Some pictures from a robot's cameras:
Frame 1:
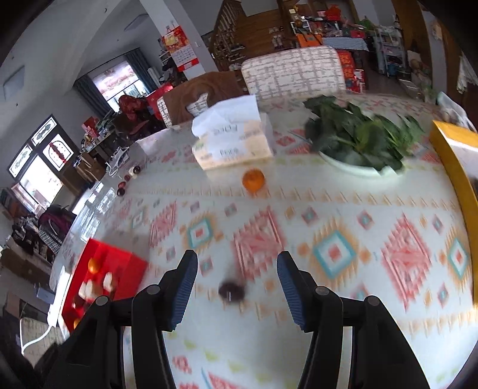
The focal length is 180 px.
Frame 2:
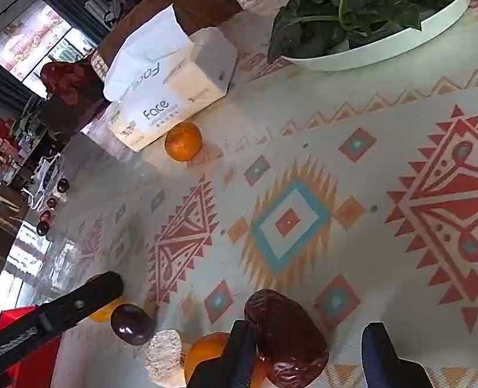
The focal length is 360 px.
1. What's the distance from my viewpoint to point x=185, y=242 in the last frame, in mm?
240
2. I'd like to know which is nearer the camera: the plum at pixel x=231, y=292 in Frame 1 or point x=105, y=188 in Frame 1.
plum at pixel x=231, y=292 in Frame 1
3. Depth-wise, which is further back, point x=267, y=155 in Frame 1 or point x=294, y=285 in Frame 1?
point x=267, y=155 in Frame 1
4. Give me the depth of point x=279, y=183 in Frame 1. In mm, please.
263
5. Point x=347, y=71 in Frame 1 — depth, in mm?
1252
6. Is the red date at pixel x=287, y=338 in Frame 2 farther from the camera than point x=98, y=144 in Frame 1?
No
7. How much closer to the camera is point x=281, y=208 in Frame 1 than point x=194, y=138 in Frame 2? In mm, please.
57
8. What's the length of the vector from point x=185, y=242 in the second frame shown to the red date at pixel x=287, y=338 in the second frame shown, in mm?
131
